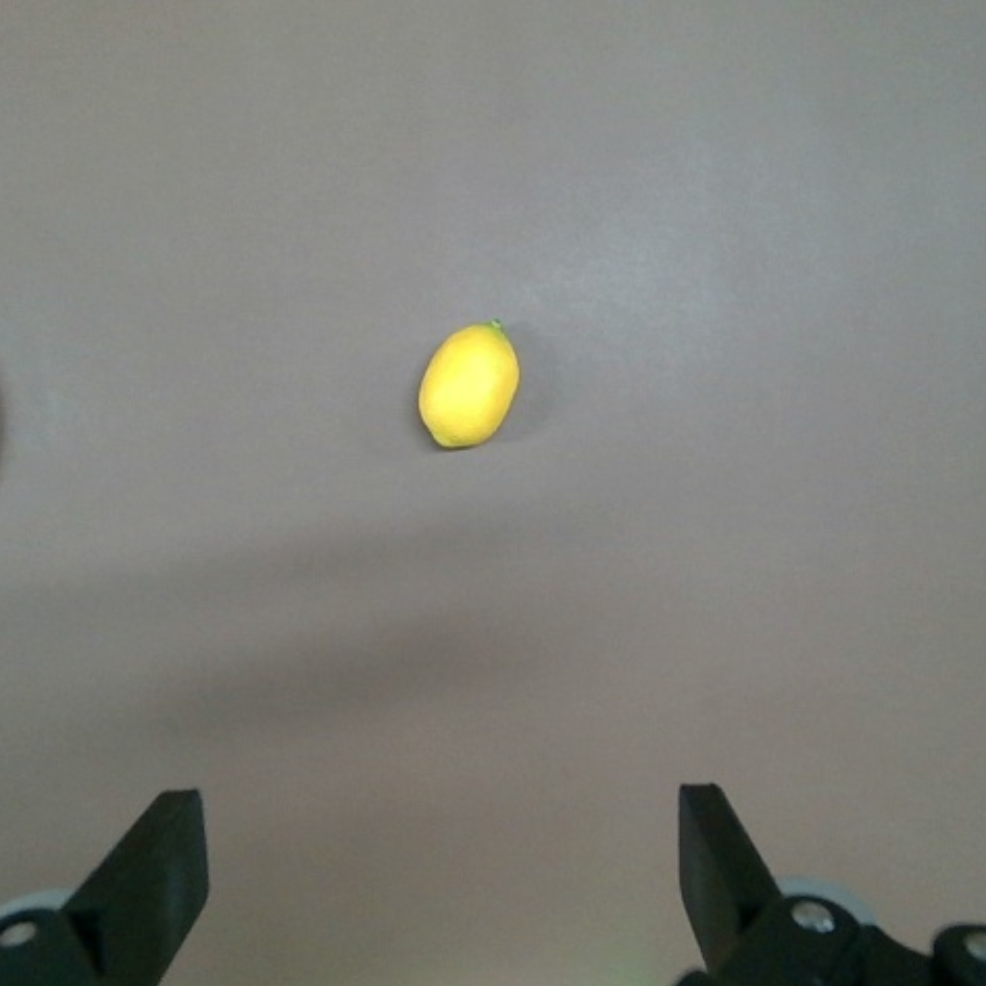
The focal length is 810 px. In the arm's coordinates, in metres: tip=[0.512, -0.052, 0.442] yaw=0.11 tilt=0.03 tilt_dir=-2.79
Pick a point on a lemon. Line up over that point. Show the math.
Lemon: at (472, 380)
Spot straight below the gripper: (495, 510)
Error right in the image ≈ -0.013 m
Error up in the image ≈ 0.094 m
Image right, in the arm's axes = (cos(yaw), sin(yaw)) = (cos(0.11), sin(0.11)) = (0.994, 0.110)
Image up, in the arm's axes = (-sin(yaw), cos(yaw)) = (-0.110, 0.994)
Move = error right × image right + error up × image up = -0.013 × (0.994, 0.110) + 0.094 × (-0.110, 0.994) = (-0.023, 0.092) m
Target = tip + move = (0.512, -0.052) + (-0.023, 0.092) = (0.489, 0.040) m
Length of the move = √((-0.023)² + 0.092²) = 0.095 m
Already lined up (within 0.02 m)? 0.095 ≥ 0.02, so no
